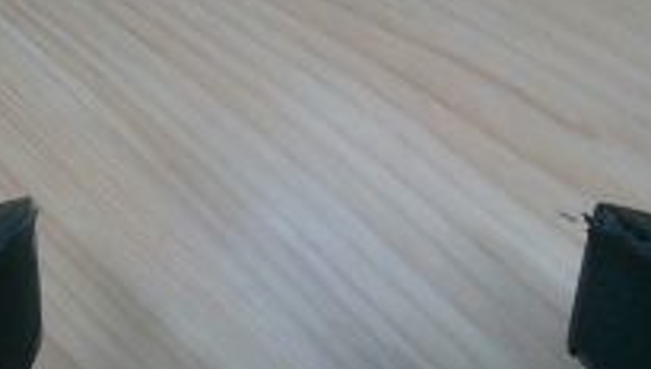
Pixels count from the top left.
Depth-wise, pixel <598, 361> or pixel <566, 271>: which comes first? -> pixel <598, 361>
What's the depth to pixel <366, 243>, in millimeters? -> 143
How far away from the viewer does pixel <458, 300> sit, in millimeters? -> 137
Say the depth of pixel <414, 313>. [millimeters] -> 134
